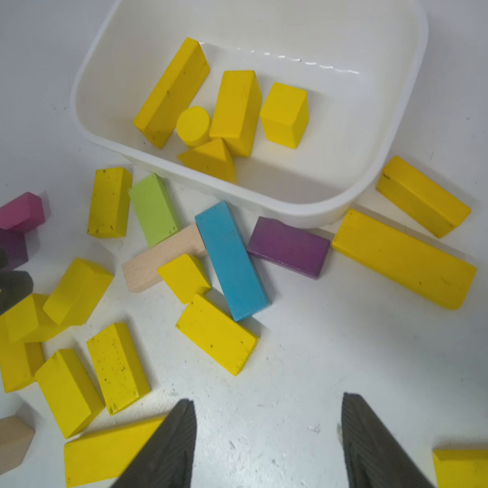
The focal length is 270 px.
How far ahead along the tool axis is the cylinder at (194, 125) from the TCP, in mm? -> About 186mm, forward only.
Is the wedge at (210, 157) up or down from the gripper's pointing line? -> It's up in the gripper's frame.
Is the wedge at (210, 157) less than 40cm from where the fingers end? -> yes
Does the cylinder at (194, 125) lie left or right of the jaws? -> Left, that's it.
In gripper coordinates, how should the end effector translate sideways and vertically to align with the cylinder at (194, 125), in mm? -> Shift 50mm to the left and 75mm up.
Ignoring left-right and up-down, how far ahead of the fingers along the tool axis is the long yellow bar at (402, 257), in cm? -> Approximately 11.0cm.
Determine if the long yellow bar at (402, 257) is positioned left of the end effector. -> no
